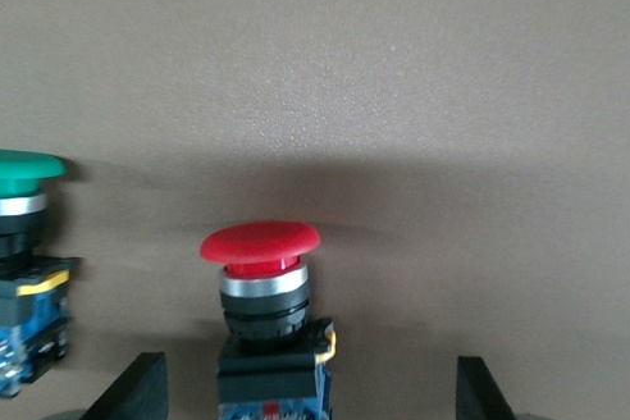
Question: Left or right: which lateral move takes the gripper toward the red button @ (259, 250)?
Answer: left

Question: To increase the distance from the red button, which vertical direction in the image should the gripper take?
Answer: down

